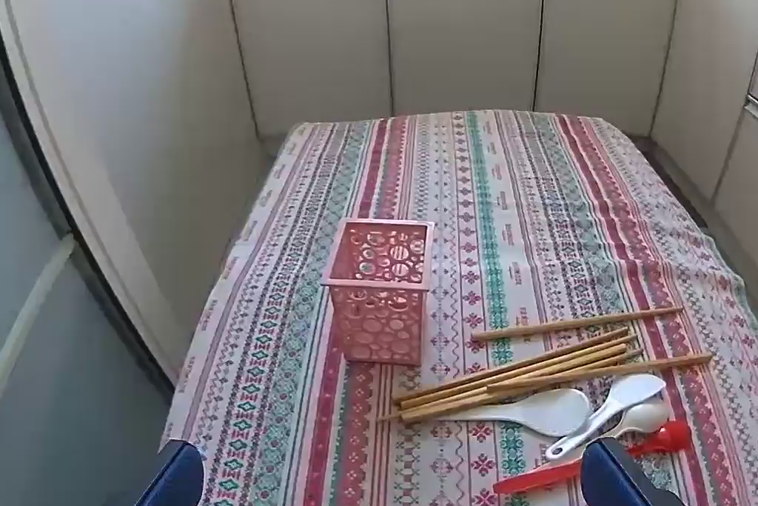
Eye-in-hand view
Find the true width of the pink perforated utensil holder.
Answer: 7.1 cm
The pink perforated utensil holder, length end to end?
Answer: 12.0 cm
